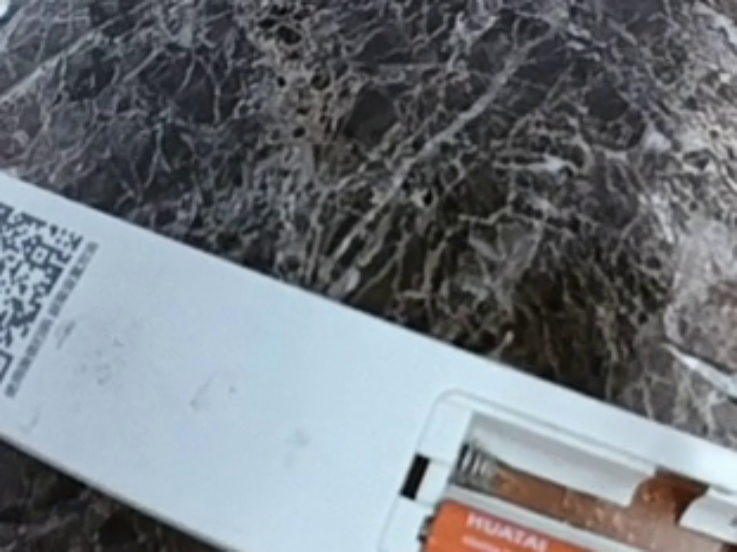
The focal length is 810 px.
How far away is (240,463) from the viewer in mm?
98

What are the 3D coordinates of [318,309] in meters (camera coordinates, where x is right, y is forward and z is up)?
(-0.007, 0.107, -0.004)

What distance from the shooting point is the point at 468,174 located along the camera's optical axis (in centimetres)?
14.0

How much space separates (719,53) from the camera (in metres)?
0.152

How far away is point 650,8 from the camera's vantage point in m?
0.157

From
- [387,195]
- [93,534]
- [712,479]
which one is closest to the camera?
[712,479]

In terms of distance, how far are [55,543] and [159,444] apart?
3.3 cm

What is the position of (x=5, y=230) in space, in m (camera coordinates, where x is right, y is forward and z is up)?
(-0.054, 0.114, 0.007)

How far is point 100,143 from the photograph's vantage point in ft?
0.478

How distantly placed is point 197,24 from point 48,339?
0.259 ft

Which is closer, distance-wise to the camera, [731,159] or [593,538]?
[593,538]

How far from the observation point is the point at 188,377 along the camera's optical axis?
10.3 centimetres

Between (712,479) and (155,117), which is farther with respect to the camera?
(155,117)

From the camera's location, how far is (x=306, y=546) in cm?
9.4

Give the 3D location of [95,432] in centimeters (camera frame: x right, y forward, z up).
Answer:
(-3.6, 10.0, -2.0)

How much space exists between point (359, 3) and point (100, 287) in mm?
83

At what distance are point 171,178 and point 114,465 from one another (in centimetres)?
6.0

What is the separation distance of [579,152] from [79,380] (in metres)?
0.093

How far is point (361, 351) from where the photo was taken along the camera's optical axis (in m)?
0.104

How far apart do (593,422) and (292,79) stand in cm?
8.7

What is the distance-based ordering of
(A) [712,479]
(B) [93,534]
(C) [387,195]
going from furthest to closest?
(C) [387,195], (B) [93,534], (A) [712,479]

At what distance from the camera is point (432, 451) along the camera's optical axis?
0.101 metres

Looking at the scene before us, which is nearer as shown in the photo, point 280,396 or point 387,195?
point 280,396
